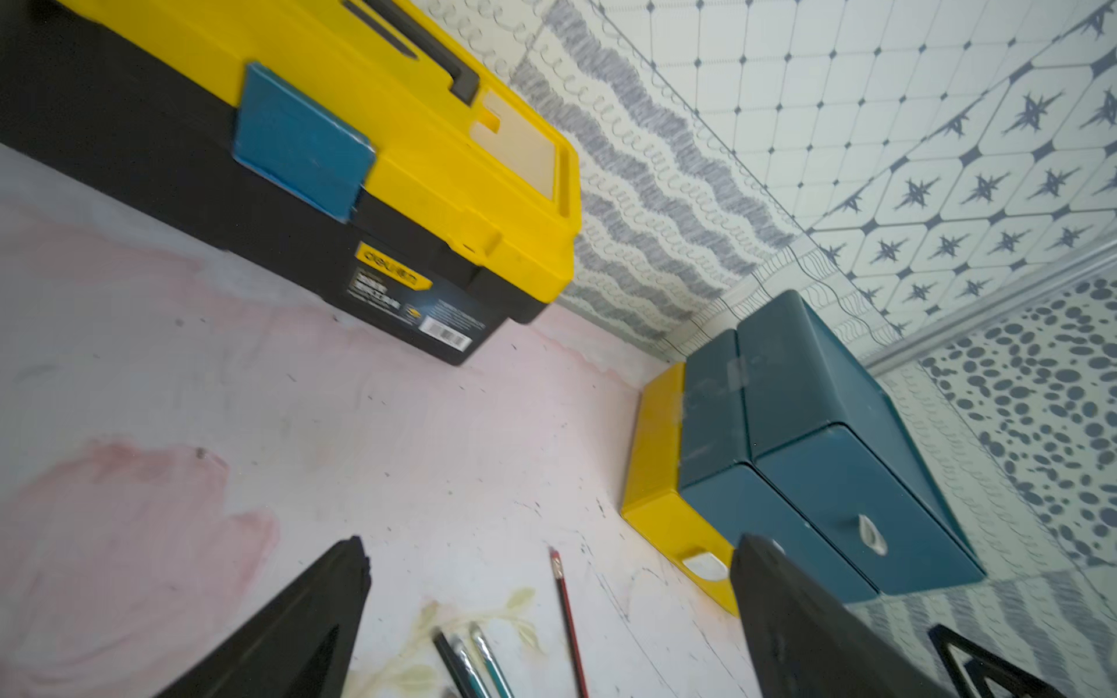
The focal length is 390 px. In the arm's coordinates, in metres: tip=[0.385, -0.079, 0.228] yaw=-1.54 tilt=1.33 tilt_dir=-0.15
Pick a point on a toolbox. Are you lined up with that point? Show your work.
Toolbox: at (304, 129)
Going straight down, the gripper lands at: (327, 681)
Gap right in the picture ≈ -0.126 m
Gap up in the picture ≈ 0.193 m
Picture right, in the arm's axes = (cos(yaw), sin(yaw)) = (cos(-1.54), sin(-1.54)) = (0.031, -1.000)
Picture up, in the arm's axes = (-sin(yaw), cos(yaw)) = (1.000, 0.031)
Move = gap right × picture right + gap up × picture up = -0.126 × (0.031, -1.000) + 0.193 × (1.000, 0.031) = (0.189, 0.132) m
New position = tip + move = (0.385, -0.079) + (0.189, 0.132) = (0.574, 0.053) m
Length of the move = √(0.189² + 0.132²) = 0.231 m
Lined up (within 0.02 m)? 0.231 ≥ 0.02, so no
